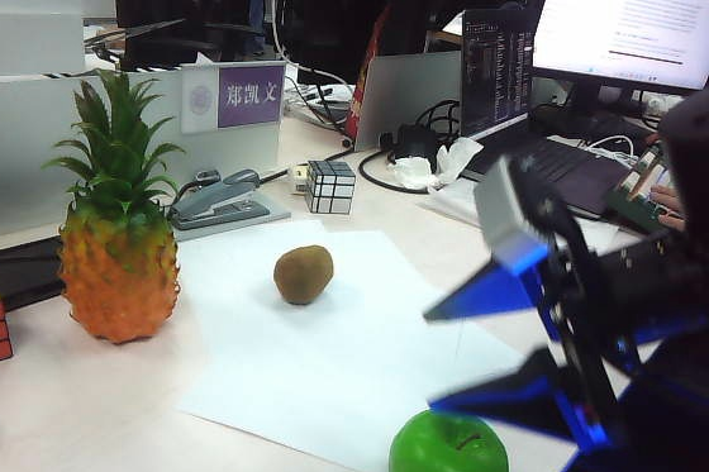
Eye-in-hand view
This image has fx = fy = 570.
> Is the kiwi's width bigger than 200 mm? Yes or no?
no
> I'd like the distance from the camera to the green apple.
364 mm
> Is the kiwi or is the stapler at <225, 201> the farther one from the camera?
the stapler
